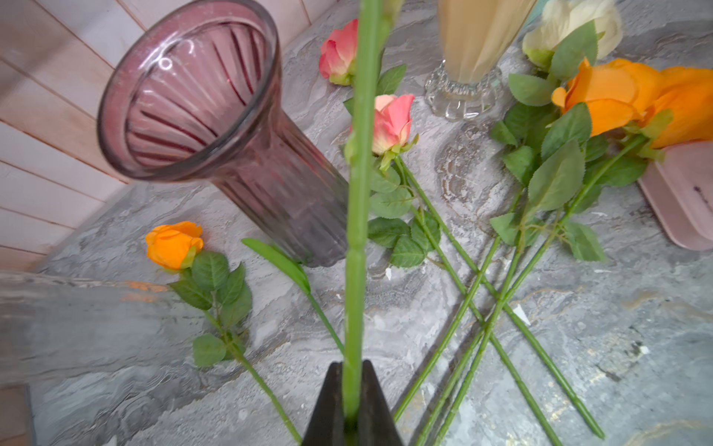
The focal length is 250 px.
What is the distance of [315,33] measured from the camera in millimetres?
408

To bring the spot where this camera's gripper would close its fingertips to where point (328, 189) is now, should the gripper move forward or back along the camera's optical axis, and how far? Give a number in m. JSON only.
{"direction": "forward", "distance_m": 0.112}

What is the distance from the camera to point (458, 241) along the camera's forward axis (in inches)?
10.69

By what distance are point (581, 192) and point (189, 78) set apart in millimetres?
328

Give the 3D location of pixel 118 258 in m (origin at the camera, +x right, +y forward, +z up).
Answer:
(-0.348, 0.375, -0.043)

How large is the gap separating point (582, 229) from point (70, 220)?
28.63 inches

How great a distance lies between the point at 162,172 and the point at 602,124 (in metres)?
0.335

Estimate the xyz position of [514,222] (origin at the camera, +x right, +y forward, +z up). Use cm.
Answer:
(16.8, 25.5, 0.6)

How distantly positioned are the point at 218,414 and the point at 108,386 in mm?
169

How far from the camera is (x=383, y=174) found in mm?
282

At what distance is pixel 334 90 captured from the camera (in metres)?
0.367

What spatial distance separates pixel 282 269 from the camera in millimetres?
288

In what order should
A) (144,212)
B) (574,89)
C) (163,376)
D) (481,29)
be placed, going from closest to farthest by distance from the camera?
(481,29)
(574,89)
(163,376)
(144,212)

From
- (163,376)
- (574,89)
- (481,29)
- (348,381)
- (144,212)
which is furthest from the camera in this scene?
(144,212)

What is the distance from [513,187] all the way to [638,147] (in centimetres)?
10.6

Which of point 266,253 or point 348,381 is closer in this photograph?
point 348,381

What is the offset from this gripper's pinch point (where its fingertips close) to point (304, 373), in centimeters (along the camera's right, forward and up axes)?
(-4.9, 17.4, -9.7)

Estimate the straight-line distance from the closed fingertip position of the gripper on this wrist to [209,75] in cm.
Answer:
16.3

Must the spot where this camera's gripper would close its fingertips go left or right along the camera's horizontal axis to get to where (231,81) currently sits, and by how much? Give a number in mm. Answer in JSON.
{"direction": "left", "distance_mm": 69}

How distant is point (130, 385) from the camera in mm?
313

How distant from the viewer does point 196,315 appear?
11.40 inches

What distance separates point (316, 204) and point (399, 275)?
0.129m

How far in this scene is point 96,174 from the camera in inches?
16.08

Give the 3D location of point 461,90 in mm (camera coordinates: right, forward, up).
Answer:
(128, 287, 148)

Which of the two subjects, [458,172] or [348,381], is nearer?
[348,381]

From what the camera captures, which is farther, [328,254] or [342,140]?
[342,140]

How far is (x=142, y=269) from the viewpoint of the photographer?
0.359 meters
